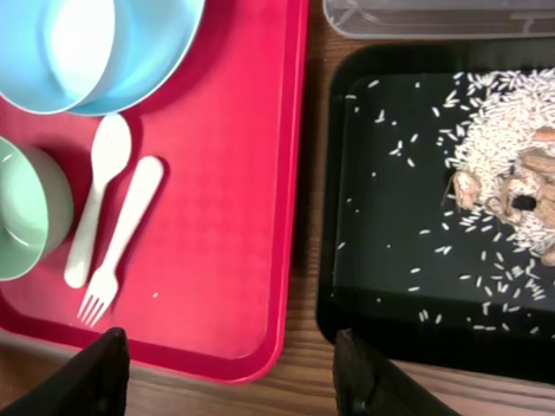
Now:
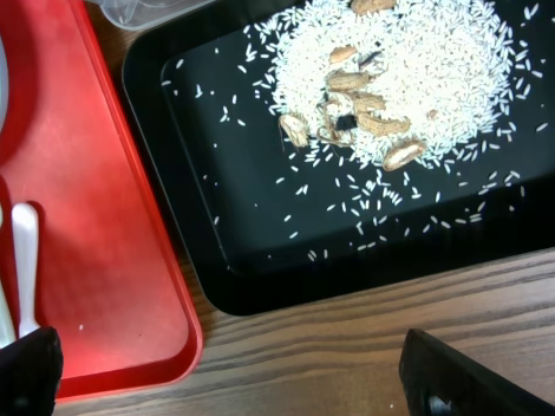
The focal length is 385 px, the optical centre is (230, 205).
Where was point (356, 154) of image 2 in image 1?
[516, 235]
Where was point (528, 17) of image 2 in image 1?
out of view
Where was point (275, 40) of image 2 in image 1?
[483, 97]
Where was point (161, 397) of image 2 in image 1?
[201, 391]
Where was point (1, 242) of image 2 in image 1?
[116, 186]
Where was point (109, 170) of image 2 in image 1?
[254, 158]
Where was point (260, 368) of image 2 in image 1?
[318, 402]
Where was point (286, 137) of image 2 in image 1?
[451, 194]
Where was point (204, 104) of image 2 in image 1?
[381, 131]
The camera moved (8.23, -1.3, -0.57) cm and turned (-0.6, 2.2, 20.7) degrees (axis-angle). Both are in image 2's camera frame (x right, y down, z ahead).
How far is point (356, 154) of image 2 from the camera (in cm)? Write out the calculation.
In image 1: (516, 235)
Lens distortion: small
Corrected for the turn = (516, 235) rotated by (0.6, -2.2, -20.7) degrees = (486, 133)
Disparity in x = 486 - 356 = 130 px
Pixels from centre = 486 - 230 = 256 px
Depth = (focal length * move right - pixels from centre * move ahead) / disparity = (385 * 8.23 - 256 * (-0.57)) / 130 = (3168.55 - (-145.92)) / 130 = 3314.47 / 130 = 25.5 cm
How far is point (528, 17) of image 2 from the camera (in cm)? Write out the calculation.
In image 1: out of view, so can't triangulate
Estimated depth: about 21.3 cm
